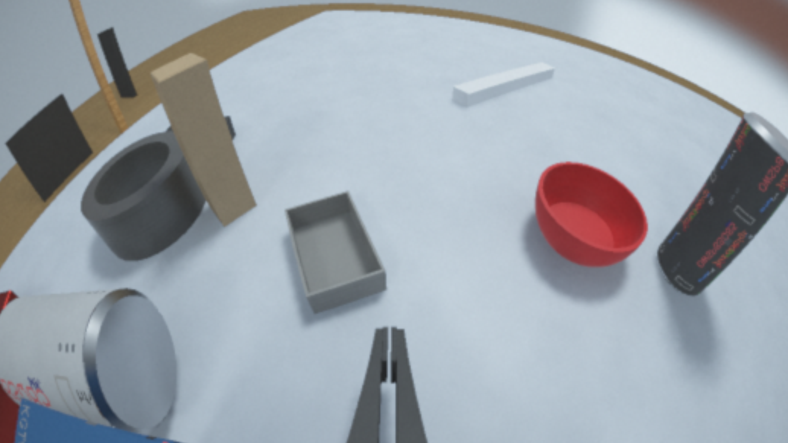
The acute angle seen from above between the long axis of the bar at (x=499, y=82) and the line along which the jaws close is 39 deg.
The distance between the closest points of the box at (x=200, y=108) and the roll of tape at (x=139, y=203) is 0.2 in.
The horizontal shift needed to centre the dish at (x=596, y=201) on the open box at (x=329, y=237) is 6.8 in.
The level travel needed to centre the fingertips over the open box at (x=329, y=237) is 3.0 in.
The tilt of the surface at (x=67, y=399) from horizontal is 52 deg.
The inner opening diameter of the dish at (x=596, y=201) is 3.1 in.
